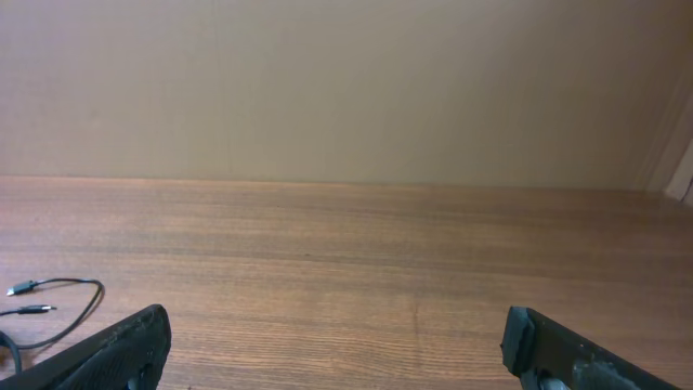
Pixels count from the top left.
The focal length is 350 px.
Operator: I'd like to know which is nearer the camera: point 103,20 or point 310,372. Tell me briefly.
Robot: Out of point 103,20 and point 310,372, closest to the camera is point 310,372.
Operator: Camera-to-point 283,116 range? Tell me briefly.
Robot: The distance from the camera to point 283,116 is 23 inches.
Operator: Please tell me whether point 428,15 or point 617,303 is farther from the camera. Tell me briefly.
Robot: Ranking point 428,15 and point 617,303 by depth, the farther comes out as point 428,15.
